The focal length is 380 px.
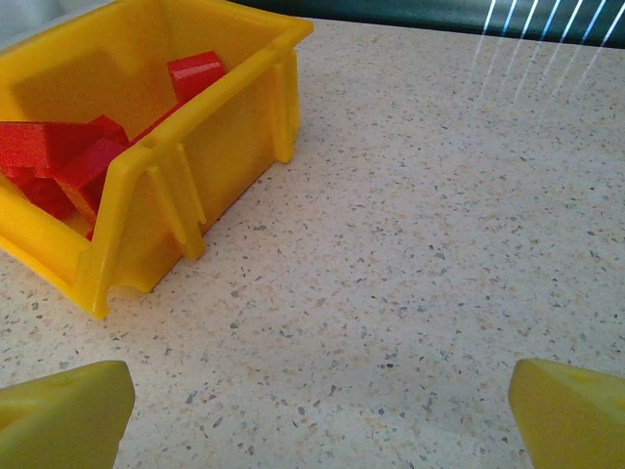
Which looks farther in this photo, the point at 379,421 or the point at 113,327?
the point at 113,327

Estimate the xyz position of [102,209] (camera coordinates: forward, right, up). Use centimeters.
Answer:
(14.2, -7.9, 1.1)

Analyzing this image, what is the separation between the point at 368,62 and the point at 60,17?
0.828 ft

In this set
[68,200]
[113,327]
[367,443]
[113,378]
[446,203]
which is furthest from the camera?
[446,203]

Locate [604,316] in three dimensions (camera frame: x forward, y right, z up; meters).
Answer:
(0.184, 0.142, -0.038)

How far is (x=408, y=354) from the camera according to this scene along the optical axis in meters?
0.174

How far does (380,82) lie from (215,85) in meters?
0.189

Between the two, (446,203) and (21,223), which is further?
(446,203)

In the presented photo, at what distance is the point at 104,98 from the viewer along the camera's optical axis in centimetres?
23.6

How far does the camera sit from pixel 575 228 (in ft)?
0.718

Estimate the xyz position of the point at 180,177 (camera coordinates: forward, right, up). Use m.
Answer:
(0.164, -0.057, 0.026)

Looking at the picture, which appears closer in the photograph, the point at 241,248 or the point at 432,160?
the point at 241,248

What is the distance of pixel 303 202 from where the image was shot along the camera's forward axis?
9.17 inches

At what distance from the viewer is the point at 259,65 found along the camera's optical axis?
0.600ft

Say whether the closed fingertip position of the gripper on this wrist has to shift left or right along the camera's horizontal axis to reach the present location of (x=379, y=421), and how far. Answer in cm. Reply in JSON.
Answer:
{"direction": "right", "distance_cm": 2.5}

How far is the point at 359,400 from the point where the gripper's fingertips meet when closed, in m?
0.079

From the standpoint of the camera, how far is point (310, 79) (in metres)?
0.321

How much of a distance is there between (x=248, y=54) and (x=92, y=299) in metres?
0.166

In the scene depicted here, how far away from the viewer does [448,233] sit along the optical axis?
21.7 cm

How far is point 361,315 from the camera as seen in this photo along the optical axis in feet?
0.611

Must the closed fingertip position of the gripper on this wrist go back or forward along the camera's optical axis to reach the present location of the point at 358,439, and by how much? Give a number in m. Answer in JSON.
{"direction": "forward", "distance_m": 0.059}

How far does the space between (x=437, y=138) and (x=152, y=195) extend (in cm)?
19.9

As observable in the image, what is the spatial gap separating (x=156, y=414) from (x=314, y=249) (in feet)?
0.355

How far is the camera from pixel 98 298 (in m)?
0.154

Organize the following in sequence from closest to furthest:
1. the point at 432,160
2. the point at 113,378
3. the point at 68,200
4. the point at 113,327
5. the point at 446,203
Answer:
the point at 113,378 → the point at 113,327 → the point at 68,200 → the point at 446,203 → the point at 432,160

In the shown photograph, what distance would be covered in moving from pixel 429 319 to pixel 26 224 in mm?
187

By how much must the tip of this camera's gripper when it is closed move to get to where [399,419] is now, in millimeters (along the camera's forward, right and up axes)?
(64, 34, -40)
